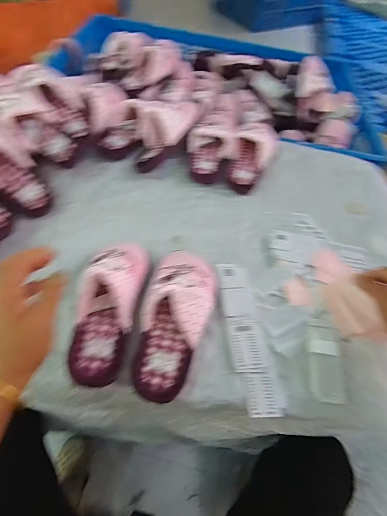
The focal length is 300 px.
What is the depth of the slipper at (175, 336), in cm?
45.3
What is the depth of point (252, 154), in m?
0.682
